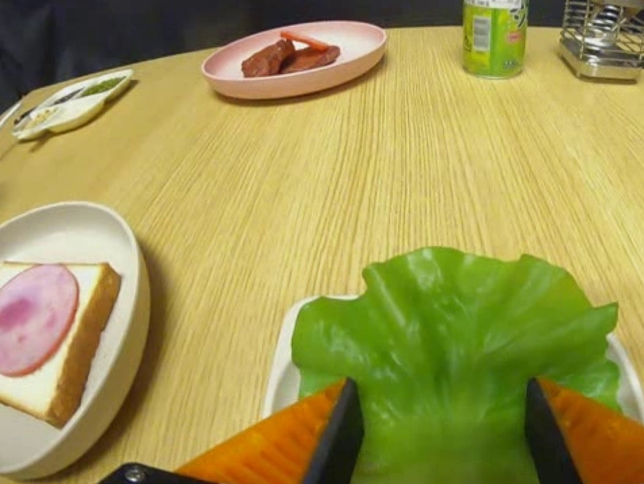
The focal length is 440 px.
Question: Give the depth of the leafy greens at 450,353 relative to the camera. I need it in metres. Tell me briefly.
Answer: Around 0.152 m.

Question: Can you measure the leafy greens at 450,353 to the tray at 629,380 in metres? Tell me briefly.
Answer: I'd say 0.070 m.

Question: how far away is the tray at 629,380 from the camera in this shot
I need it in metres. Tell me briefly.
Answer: I'd estimate 0.128 m.

